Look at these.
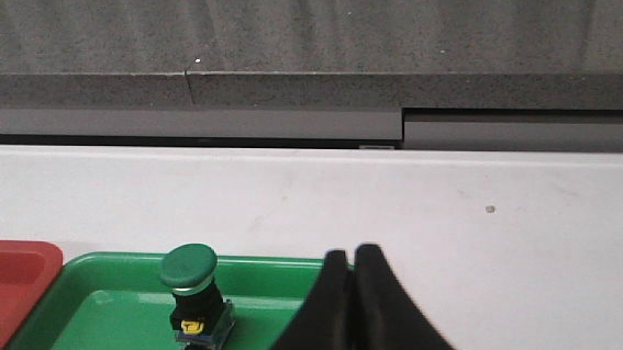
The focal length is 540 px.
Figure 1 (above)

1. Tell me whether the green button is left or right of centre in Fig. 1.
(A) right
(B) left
B
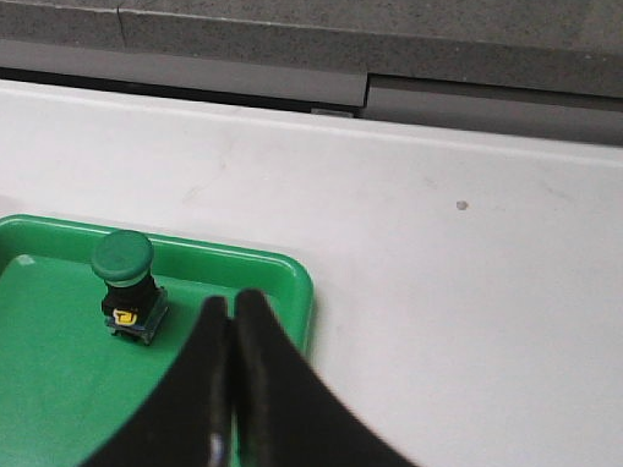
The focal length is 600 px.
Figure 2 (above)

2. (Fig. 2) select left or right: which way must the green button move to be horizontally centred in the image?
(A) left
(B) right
B
